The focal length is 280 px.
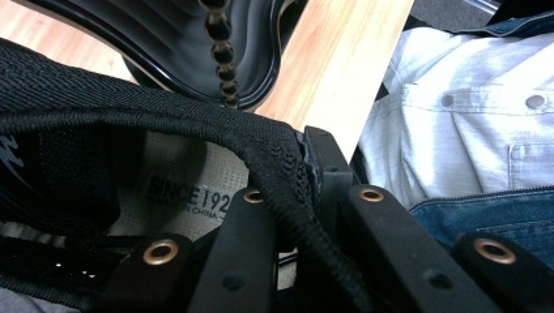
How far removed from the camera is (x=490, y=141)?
350mm

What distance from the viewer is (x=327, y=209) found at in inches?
3.45

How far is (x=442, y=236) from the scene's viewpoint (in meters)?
0.391

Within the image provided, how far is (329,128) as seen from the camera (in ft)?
1.303

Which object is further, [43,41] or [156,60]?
[43,41]

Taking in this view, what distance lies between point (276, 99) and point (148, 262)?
35.3 cm

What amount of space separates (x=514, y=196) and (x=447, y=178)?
7.3cm

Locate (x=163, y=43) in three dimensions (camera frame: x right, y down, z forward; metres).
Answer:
(-0.101, -0.101, 0.252)

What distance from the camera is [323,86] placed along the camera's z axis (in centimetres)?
40.6

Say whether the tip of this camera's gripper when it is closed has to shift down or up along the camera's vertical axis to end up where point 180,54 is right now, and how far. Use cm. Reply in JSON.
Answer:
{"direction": "up", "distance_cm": 9.8}

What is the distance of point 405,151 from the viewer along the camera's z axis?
420mm

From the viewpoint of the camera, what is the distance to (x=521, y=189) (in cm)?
32.7

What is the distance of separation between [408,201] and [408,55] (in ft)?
0.829

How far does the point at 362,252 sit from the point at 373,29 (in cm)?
43.7

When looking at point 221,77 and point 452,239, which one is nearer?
point 221,77

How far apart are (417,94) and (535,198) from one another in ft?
0.617

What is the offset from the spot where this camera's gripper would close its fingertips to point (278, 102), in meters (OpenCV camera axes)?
(-0.007, -0.078, 0.284)

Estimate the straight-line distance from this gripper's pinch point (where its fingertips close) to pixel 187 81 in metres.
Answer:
0.193

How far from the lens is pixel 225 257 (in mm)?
60

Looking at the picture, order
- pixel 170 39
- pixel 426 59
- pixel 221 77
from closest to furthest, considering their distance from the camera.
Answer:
pixel 221 77 < pixel 170 39 < pixel 426 59

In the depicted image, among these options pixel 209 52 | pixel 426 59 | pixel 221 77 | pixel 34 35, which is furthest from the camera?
pixel 426 59

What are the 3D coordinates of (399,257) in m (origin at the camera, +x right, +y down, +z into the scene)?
(0.025, 0.020, 0.057)

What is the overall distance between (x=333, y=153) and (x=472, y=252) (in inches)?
1.90

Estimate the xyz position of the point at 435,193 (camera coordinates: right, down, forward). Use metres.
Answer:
(0.219, 0.051, 0.390)

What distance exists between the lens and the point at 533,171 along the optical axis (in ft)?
1.060

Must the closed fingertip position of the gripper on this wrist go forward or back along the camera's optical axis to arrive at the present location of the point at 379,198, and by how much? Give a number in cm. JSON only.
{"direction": "back", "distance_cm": 3.2}
